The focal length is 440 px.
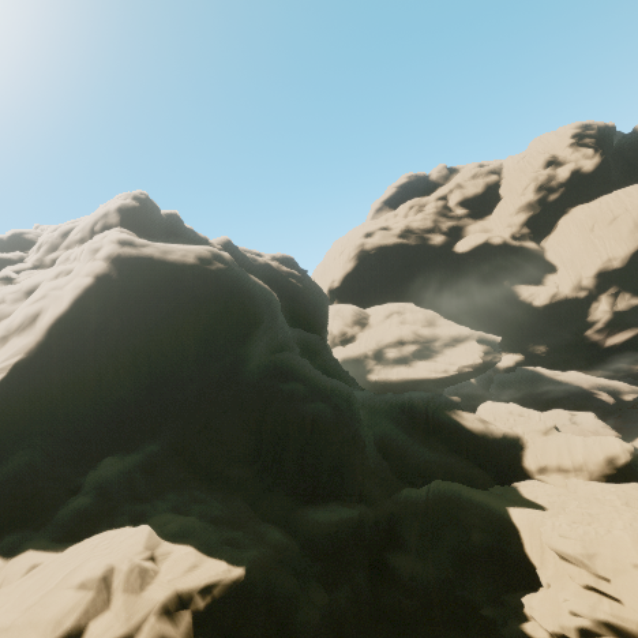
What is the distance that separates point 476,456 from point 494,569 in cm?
1920

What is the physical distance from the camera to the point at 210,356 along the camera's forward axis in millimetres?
24546

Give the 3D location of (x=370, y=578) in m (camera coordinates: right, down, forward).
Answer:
(1.98, 10.59, 19.15)

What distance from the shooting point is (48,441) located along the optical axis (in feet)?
60.9

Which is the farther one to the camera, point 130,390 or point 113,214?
point 113,214

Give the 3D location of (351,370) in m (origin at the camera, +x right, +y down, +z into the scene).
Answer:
(5.45, 9.08, 81.47)

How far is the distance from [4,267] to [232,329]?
2545cm

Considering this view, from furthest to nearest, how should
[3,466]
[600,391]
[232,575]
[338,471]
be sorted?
1. [600,391]
2. [338,471]
3. [3,466]
4. [232,575]

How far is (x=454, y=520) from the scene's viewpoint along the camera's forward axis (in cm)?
1953

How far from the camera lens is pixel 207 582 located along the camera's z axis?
12234mm

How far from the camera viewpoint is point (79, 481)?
17716mm

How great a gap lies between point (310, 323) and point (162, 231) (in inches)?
733

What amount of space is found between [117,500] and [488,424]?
29.3 metres

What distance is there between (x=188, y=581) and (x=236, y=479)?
30.0 feet

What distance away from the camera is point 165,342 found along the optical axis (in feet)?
76.0

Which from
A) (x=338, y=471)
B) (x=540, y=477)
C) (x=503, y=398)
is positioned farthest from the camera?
(x=503, y=398)

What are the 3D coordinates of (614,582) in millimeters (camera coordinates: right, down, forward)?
(7598, 6806, 12771)

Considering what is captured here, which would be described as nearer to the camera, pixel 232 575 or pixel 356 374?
pixel 232 575

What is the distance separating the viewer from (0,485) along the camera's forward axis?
15.6 m

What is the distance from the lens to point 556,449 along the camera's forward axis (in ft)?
110

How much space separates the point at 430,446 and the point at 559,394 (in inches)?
1942

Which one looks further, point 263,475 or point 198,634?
point 263,475

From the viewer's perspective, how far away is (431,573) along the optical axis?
17.9 metres
